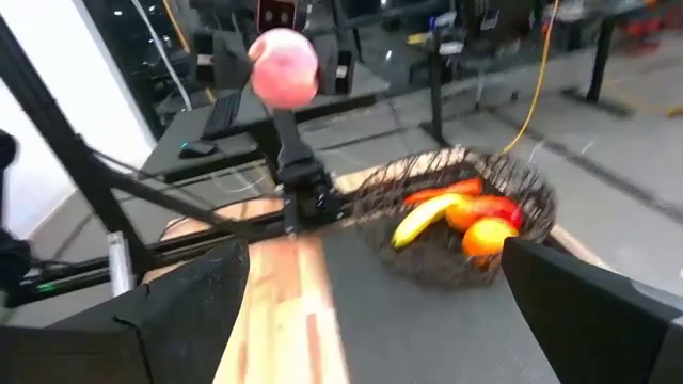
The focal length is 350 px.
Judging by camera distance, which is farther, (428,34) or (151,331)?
(428,34)

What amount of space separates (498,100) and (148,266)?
339.2cm

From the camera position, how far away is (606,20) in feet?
7.384

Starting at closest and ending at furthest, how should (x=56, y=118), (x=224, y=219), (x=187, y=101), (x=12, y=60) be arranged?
(x=12, y=60) < (x=56, y=118) < (x=224, y=219) < (x=187, y=101)

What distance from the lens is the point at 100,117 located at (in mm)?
3057

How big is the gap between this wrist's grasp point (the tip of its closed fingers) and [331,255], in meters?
0.547

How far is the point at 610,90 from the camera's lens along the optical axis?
10.095 feet

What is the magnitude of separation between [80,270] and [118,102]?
318.3 cm

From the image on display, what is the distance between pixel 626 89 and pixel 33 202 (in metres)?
5.112

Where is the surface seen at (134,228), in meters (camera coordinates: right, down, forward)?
(-0.417, 0.072, 0.671)

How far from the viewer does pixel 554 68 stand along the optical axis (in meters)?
3.875

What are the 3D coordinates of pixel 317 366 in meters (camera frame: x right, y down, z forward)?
(-0.041, 0.235, 0.465)

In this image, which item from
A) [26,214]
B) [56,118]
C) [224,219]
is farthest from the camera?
[26,214]

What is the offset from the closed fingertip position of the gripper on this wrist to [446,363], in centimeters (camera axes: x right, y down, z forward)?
(11.4, 19.8, 32.5)

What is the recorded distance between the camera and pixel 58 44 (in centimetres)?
271.8

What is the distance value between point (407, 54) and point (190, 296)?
4090mm

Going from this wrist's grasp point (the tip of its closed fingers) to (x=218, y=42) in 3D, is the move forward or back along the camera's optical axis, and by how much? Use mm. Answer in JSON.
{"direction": "forward", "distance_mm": 263}

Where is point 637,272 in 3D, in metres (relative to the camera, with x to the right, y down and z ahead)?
(1.237, 0.344, 1.461)

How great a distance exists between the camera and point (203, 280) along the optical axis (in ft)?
0.256

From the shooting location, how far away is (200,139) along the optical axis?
111.3cm

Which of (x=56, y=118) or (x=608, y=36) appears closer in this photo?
(x=56, y=118)

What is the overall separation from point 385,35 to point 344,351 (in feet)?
12.220

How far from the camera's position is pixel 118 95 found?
3.280 metres

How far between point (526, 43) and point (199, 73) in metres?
2.380

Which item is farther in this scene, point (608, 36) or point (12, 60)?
point (608, 36)

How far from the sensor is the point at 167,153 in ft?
3.604

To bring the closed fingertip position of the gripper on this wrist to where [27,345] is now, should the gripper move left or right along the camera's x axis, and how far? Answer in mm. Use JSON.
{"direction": "left", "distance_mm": 48}
